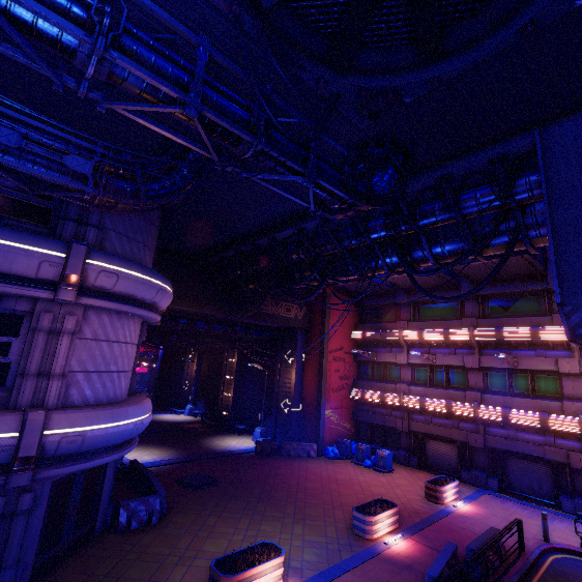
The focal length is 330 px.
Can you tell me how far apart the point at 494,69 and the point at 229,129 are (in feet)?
19.1

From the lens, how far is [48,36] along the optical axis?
13.4ft

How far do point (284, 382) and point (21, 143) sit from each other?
78.5 feet

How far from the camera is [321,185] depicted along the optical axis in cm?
705

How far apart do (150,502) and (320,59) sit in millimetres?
15906

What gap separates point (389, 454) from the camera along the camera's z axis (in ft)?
72.8

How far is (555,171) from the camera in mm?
7619

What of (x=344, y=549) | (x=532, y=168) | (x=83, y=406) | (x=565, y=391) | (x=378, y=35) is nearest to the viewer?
(x=378, y=35)

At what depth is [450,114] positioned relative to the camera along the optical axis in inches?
314

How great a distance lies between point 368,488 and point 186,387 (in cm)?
2701

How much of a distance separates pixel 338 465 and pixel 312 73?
75.8ft

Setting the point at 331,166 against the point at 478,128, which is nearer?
the point at 331,166

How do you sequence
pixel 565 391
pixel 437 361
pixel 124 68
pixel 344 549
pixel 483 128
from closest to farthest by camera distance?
1. pixel 124 68
2. pixel 483 128
3. pixel 344 549
4. pixel 565 391
5. pixel 437 361

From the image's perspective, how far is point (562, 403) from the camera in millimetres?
17702

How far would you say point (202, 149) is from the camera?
599 centimetres

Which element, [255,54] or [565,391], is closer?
[255,54]

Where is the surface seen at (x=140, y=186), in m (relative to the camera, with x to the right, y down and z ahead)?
(-3.96, -2.77, 8.78)

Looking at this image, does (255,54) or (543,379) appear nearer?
(255,54)

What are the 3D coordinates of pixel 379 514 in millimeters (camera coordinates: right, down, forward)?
(3562, 8868, 13499)

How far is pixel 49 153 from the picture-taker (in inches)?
298

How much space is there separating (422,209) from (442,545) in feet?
42.3

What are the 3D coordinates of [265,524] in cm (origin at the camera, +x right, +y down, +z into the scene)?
(-100, 946, 1394)

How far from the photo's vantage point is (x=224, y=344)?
2829 cm
